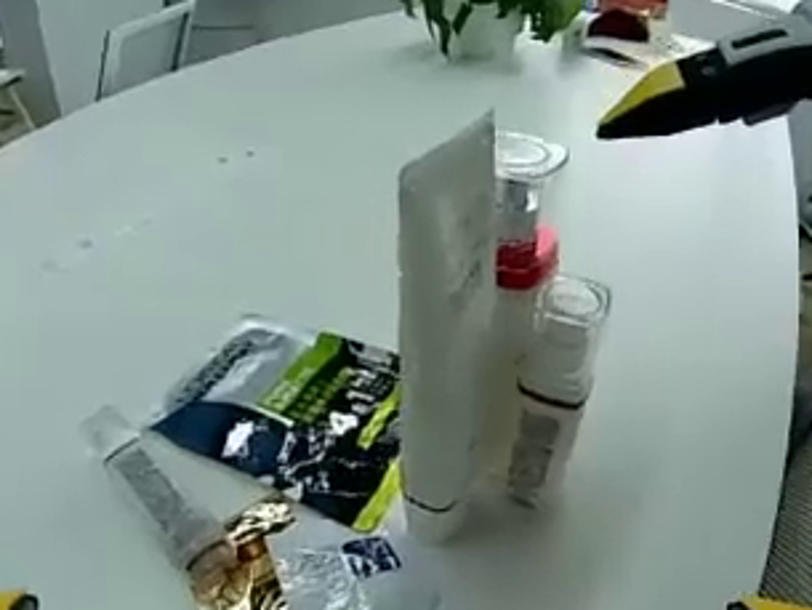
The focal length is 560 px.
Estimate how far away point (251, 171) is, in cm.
58.3
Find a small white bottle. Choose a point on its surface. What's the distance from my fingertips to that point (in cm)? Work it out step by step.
Where the fingertips would meet: at (374, 572), depth ~ 12.4 cm
Small white bottle: at (552, 382), depth ~ 20.7 cm
Ahead = object depth - fingertip depth = 20.7 - 12.4 = 8.3 cm
Right of the fingertips ~ 6.6 cm
Down from the fingertips ~ -4.0 cm
Total distance = sqrt(ahead**2 + right**2 + down**2) = sqrt(8.3**2 + 6.6**2 + (-4.0)**2) = 11.3 cm
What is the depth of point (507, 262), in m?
0.203
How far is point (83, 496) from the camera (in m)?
0.278
